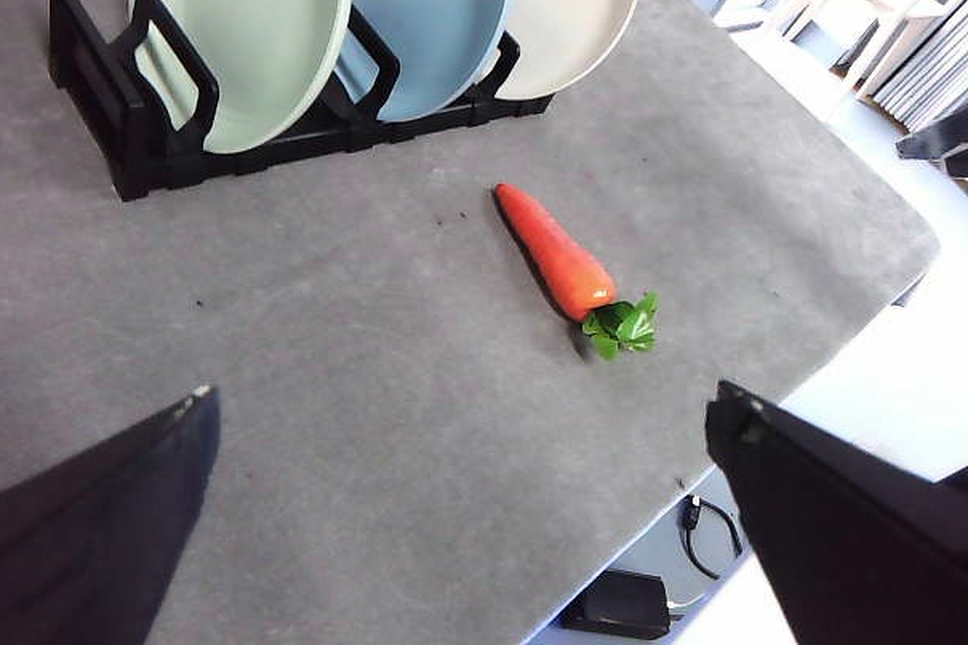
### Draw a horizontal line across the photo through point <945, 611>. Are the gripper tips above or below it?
above

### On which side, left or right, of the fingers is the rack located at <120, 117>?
left

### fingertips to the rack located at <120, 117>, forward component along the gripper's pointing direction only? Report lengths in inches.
12.2

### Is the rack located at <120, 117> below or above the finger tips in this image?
above

